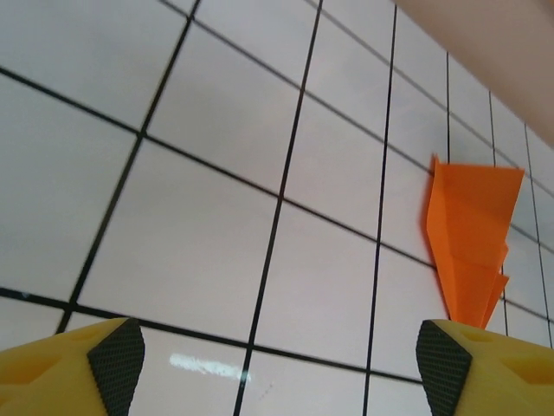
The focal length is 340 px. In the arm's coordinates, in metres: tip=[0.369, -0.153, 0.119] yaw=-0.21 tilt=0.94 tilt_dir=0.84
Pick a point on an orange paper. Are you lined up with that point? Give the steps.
Orange paper: pixel (473, 198)
Going straight down, the gripper lands at: (163, 328)
Error right in the picture ≈ 0.285 m
Error up in the picture ≈ 0.119 m
Picture right, in the arm's axes = (cos(yaw), sin(yaw)) = (cos(-0.21), sin(-0.21)) = (0.978, -0.208)
Picture up, in the arm's axes = (-sin(yaw), cos(yaw)) = (0.208, 0.978)
Move = error right × picture right + error up × picture up = 0.285 × (0.978, -0.208) + 0.119 × (0.208, 0.978) = (0.303, 0.057) m
New position = tip + move = (0.369, -0.153) + (0.303, 0.057) = (0.672, -0.096) m
Distance to move = √(0.303² + 0.057²) = 0.308 m
Lined up (within 0.02 m)? 0.308 ≥ 0.02, so no
